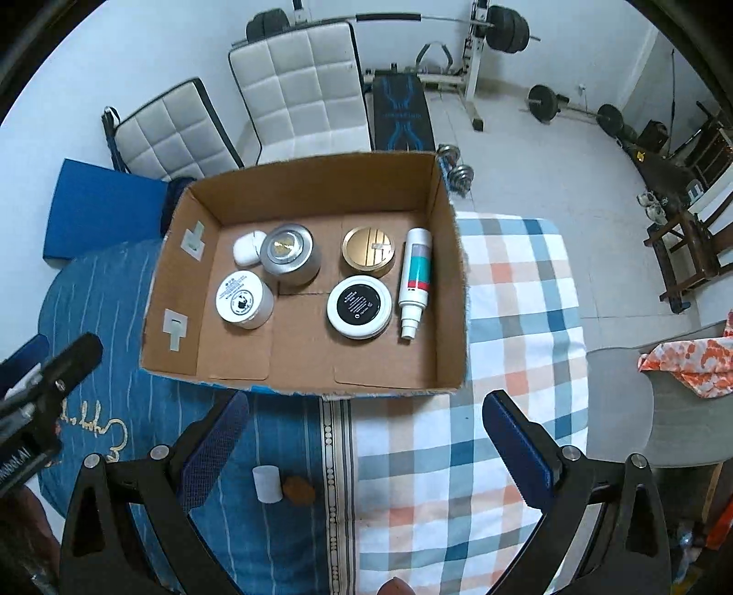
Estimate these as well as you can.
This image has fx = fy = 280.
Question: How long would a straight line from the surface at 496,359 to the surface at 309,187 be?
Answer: 13.1 inches.

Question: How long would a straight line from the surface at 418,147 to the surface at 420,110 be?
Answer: 11.9 inches.

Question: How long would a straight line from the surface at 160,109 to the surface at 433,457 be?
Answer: 44.6 inches.

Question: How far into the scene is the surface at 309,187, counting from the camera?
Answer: 13.6 inches.

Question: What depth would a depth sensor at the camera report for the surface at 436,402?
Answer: 13.0 inches.

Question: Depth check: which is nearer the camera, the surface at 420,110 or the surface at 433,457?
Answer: The surface at 433,457.

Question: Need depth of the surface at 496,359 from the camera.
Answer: 13.2 inches.

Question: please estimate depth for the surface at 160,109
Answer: 21.7 inches.

